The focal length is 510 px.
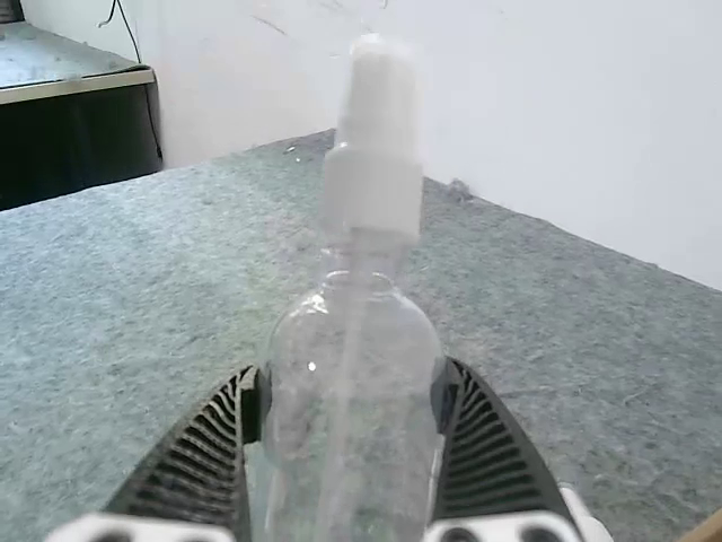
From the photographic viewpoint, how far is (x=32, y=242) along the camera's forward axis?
1.461 ft

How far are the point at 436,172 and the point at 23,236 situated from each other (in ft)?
1.360

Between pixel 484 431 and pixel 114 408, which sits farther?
pixel 114 408

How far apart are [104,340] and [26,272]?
0.434 feet

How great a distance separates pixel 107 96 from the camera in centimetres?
123.2

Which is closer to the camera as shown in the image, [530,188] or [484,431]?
[484,431]

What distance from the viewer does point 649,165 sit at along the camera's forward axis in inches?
16.82

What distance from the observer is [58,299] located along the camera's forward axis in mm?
376

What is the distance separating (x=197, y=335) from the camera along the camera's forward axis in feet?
1.117

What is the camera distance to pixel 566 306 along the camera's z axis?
372 mm

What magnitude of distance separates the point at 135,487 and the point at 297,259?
1.101 ft

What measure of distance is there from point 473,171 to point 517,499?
1.641 feet

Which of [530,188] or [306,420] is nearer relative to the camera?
[306,420]

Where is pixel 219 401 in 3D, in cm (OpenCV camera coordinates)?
(-3.2, 2.7, 10.7)

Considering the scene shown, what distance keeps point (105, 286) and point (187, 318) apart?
0.082 m

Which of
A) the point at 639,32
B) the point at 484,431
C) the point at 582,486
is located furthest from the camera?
the point at 639,32

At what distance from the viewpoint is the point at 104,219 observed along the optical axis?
1.527 feet

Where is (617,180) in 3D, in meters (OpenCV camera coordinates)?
(0.217, -0.081, 0.450)

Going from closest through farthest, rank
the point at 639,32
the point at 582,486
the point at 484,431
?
1. the point at 484,431
2. the point at 582,486
3. the point at 639,32

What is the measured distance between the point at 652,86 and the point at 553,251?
0.489ft

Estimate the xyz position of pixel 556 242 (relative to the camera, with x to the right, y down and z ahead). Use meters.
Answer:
(0.164, -0.026, 0.449)

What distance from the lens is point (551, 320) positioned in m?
0.357

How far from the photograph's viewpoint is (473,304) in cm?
36.6
